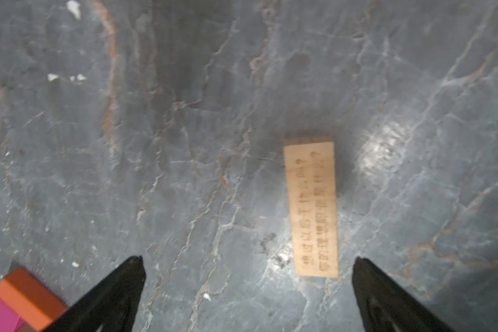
Along the gripper's own axes, the orange brick at pixel <22, 292> is offset from the fingertips by 8.5 inches left, 4.7 inches down and 2.3 inches forward.
